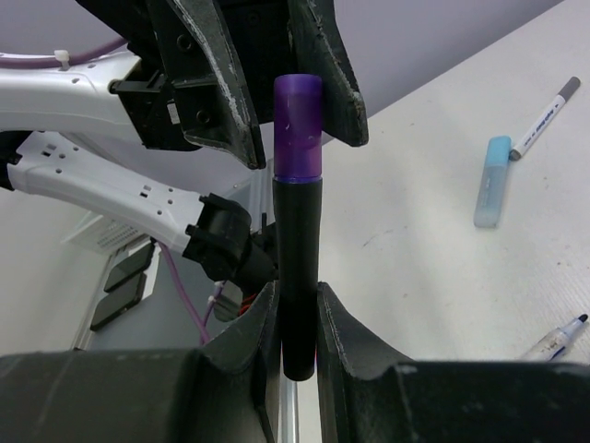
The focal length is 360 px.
Measure longest side of the purple marker located at (298, 91).
[A] 3 centimeters [B] 10 centimeters [C] 5 centimeters [D] 19 centimeters
-> [B]
